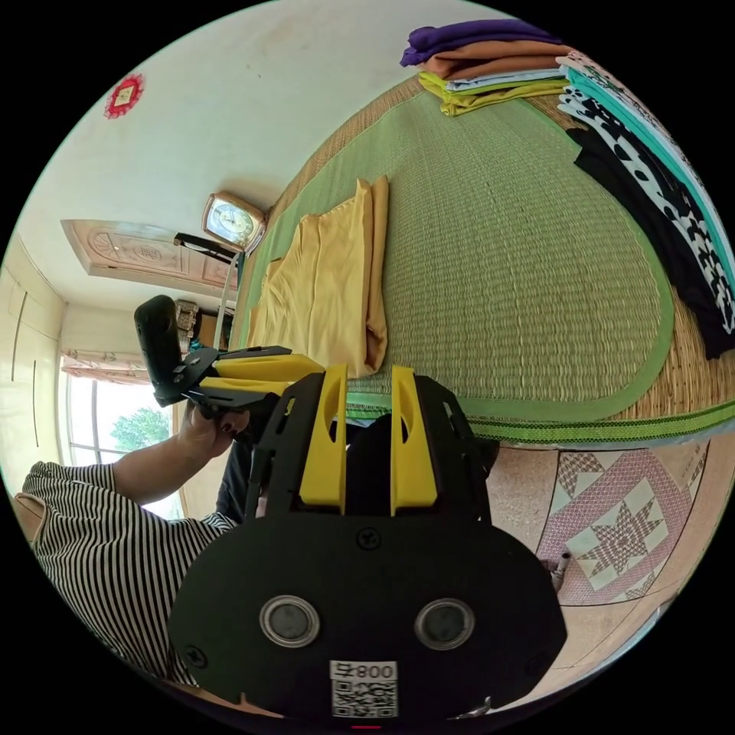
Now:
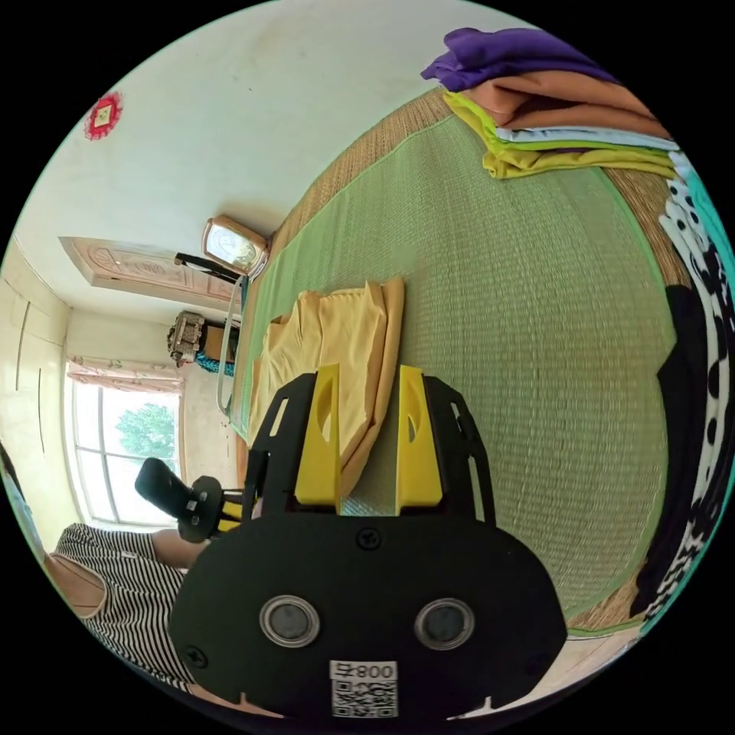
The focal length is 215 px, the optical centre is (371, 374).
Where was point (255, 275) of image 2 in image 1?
[252, 249]
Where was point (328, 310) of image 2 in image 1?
[326, 222]
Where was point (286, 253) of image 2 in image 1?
[285, 215]
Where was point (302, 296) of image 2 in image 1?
[303, 219]
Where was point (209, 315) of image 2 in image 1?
[203, 303]
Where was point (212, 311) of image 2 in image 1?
[206, 298]
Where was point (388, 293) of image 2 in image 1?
[376, 186]
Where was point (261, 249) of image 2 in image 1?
[259, 221]
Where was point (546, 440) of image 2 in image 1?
[506, 214]
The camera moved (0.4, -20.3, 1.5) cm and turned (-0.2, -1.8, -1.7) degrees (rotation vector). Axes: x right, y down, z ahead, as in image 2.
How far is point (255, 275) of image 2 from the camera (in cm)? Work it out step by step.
Match in image 1: (252, 249)
Lens distortion: too large to triangulate
Depth by eye: about 102.9 cm
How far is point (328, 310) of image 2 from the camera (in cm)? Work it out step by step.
Match in image 1: (326, 222)
Lens distortion: too large to triangulate
Depth by eye: about 36.3 cm
